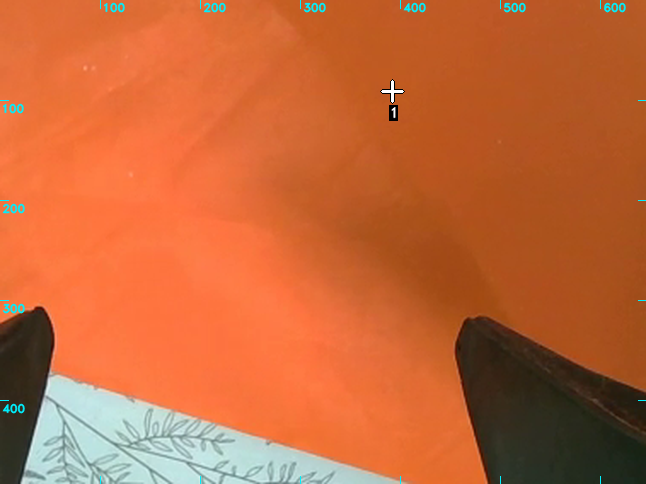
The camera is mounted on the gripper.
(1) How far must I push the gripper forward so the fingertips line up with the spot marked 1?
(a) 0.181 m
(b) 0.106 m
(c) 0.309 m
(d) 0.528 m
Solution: (b) 0.106 m
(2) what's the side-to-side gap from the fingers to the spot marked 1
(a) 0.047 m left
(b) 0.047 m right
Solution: (b) 0.047 m right
